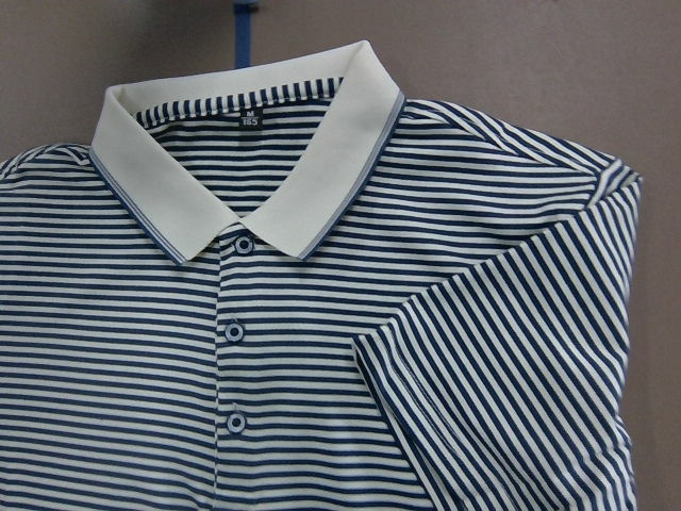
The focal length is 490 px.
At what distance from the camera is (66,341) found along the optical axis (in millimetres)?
288

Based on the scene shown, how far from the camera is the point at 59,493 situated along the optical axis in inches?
10.75

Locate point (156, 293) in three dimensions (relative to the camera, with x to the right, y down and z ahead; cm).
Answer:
(-10.8, 2.3, 28.7)

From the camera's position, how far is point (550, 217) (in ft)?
0.836

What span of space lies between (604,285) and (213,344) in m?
0.209

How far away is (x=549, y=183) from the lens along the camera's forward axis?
10.29 inches

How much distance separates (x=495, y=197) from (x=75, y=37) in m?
0.284

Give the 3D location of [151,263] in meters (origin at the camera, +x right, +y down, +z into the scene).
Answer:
(-0.112, 0.006, 0.290)

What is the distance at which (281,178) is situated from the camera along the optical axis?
0.290 metres

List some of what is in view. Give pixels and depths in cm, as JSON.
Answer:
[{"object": "chest", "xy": [321, 335], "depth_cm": 27.0}]

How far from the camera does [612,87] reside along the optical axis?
27.3 cm

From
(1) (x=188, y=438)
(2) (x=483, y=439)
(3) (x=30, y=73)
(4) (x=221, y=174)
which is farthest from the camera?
(3) (x=30, y=73)

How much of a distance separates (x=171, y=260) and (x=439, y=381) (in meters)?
0.164

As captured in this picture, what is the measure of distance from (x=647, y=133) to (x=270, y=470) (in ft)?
0.895

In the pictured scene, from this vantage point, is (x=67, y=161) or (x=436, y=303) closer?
(x=436, y=303)

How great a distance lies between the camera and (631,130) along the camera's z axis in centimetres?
26.9

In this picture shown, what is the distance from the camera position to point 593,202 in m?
0.253

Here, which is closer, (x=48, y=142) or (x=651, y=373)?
(x=651, y=373)
